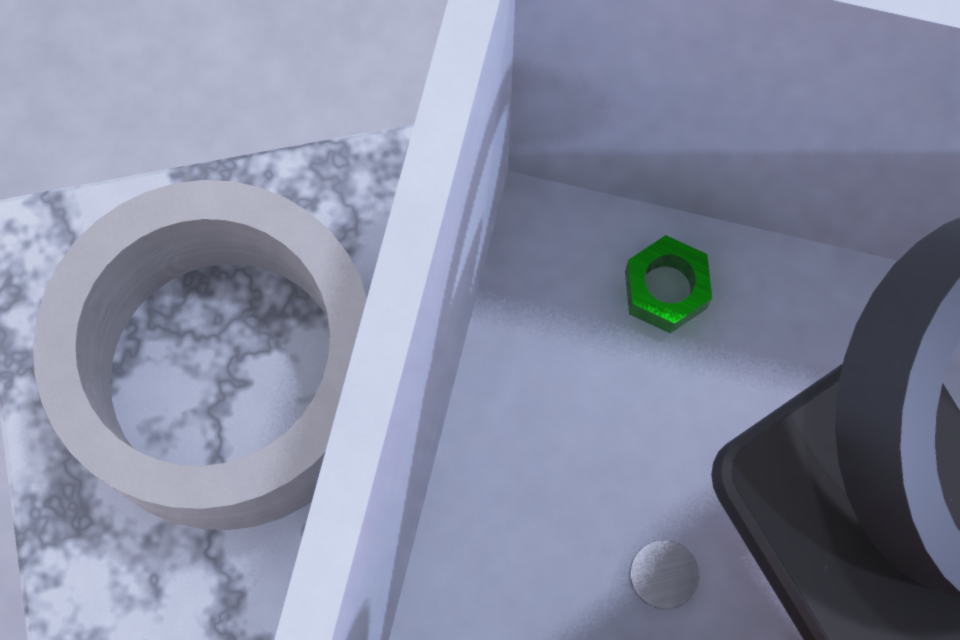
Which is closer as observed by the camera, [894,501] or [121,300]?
[894,501]

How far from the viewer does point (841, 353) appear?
537 mm

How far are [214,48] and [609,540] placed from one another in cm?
101.7

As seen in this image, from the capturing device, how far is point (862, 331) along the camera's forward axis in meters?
0.371

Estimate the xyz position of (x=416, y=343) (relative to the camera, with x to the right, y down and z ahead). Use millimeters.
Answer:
(-15, 5, 381)

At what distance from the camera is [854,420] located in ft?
1.207

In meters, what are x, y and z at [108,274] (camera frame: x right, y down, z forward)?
(-0.114, -0.014, 0.504)

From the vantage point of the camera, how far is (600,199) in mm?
550

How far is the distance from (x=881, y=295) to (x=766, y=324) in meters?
0.168

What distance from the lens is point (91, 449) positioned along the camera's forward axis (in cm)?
48.4

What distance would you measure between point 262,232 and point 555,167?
10.1 centimetres

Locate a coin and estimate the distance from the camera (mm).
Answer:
(664, 574), 517 mm

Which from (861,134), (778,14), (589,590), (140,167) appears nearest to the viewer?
(778,14)

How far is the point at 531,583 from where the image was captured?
51.8 cm

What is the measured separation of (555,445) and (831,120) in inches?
5.60

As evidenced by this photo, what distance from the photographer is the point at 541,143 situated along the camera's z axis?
0.521 metres

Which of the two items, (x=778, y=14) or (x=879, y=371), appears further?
(x=778, y=14)

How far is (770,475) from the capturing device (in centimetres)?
38.4
